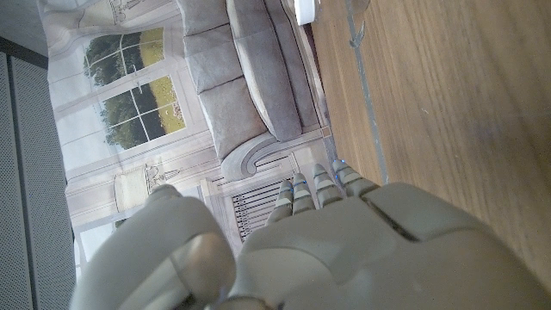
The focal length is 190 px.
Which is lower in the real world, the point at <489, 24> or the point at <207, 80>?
The one that's lower is the point at <489, 24>.
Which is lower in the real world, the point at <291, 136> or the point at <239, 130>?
Of the point at <291, 136> and the point at <239, 130>, the point at <291, 136> is lower.
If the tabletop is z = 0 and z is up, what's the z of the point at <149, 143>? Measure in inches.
Relative to the tabletop, the height of the point at <149, 143> is 21 in.
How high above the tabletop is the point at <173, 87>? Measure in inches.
Measured up from the tabletop, the point at <173, 87> is at 16 in.
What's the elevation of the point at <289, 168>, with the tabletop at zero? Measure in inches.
The point at <289, 168> is 5 in above the tabletop.
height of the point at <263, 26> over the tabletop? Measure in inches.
The point at <263, 26> is 5 in above the tabletop.
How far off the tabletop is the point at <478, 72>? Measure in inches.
The point at <478, 72> is 0 in above the tabletop.
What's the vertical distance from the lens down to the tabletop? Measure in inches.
The camera is 4 in above the tabletop.
